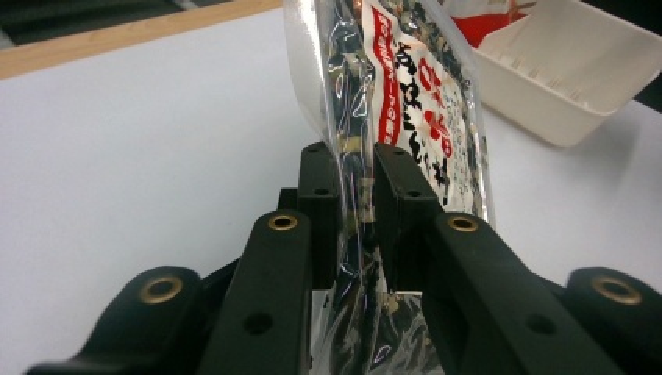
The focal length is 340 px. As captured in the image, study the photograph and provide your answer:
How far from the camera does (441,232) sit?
7.1 cm

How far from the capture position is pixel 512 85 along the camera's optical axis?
33.3 cm

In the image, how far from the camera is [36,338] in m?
0.163

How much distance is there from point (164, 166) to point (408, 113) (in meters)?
0.194

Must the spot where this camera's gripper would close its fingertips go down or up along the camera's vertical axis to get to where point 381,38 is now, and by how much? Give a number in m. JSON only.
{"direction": "up", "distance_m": 0.050}

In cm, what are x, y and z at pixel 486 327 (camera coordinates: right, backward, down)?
(2.4, -5.3, 2.2)

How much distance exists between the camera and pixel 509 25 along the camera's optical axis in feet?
1.284

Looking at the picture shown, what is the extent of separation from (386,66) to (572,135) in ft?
0.993

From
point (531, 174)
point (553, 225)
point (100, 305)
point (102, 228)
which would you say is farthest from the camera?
point (531, 174)

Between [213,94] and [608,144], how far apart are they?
422 mm

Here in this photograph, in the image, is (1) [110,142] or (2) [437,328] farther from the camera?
(1) [110,142]

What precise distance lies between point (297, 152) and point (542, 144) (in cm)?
25.9

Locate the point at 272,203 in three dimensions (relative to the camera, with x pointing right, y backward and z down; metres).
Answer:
(-0.041, -0.239, 0.012)

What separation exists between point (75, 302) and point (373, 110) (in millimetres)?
183

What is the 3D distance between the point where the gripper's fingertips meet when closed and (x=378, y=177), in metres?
0.017

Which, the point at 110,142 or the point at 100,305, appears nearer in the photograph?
the point at 100,305

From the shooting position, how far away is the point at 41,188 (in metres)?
0.215

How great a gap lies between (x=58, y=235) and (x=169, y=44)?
9.03 inches

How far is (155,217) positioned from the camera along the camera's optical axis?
0.216 metres

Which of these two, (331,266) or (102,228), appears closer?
(331,266)

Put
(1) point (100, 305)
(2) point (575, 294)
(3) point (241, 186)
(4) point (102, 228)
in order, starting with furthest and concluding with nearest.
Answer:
(3) point (241, 186), (4) point (102, 228), (1) point (100, 305), (2) point (575, 294)

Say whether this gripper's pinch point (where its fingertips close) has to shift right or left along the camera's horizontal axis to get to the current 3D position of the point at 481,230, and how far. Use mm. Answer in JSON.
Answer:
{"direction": "right", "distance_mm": 27}

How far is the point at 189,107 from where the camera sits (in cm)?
28.8

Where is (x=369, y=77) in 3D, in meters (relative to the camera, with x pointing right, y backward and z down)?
(0.013, -0.111, -0.036)

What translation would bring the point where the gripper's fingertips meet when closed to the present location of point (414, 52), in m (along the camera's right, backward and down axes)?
(0.027, -0.021, -0.047)

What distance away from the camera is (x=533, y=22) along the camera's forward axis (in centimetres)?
40.9

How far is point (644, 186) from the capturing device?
1.096ft
